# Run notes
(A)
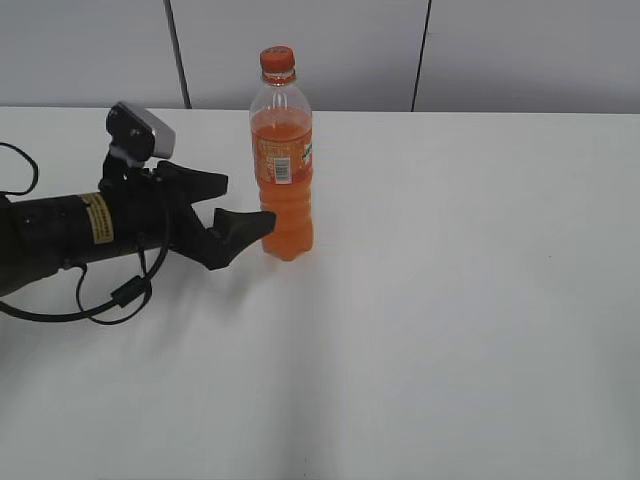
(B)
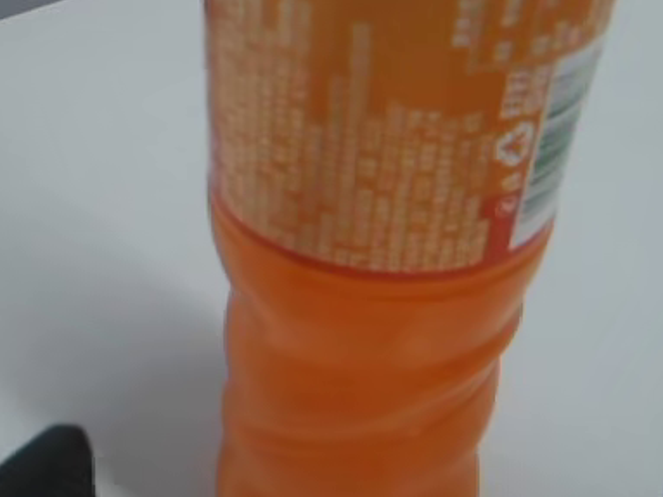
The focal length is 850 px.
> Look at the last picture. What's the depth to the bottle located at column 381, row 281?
12.1 cm
